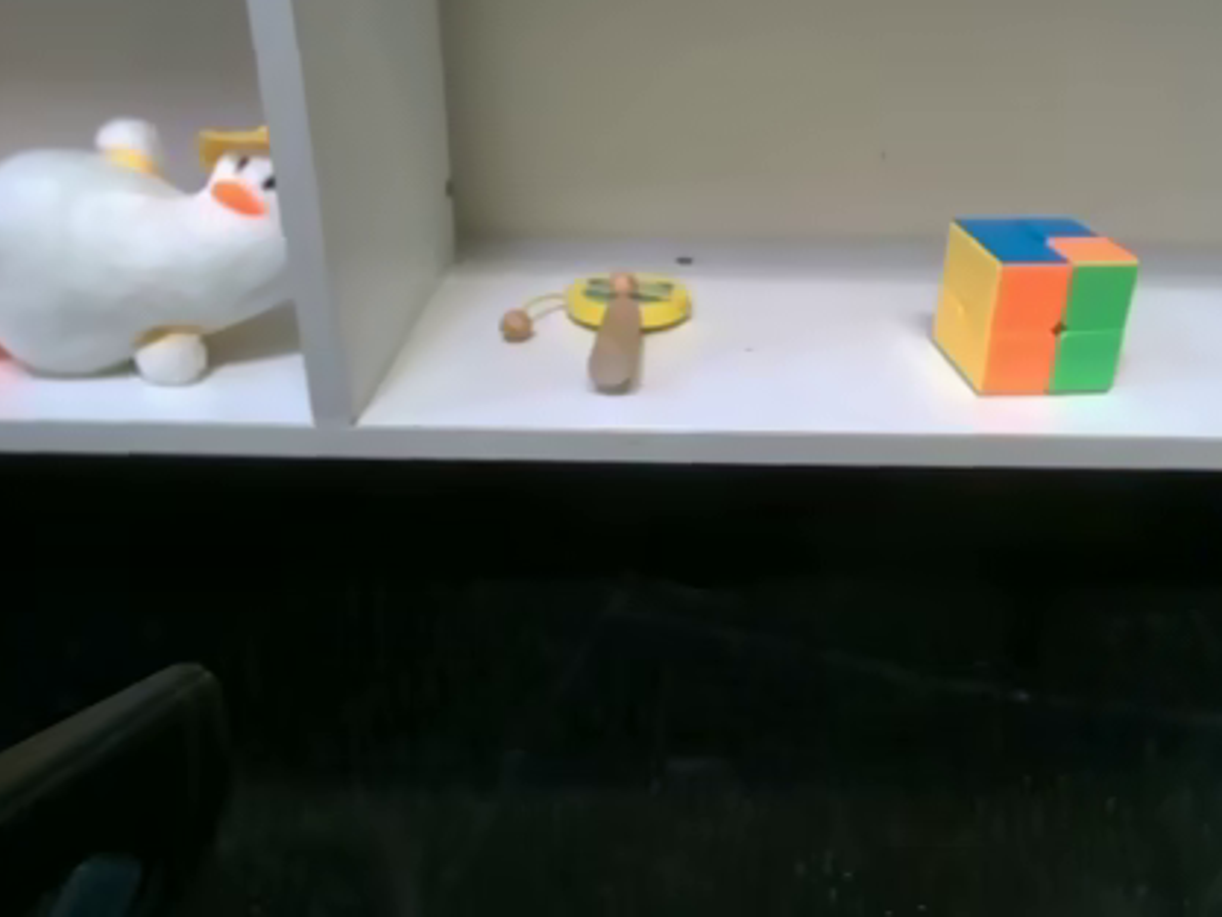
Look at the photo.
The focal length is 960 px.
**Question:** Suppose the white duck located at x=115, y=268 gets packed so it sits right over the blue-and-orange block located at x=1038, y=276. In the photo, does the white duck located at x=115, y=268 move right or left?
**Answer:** right

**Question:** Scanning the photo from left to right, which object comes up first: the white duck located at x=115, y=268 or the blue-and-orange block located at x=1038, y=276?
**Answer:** the white duck

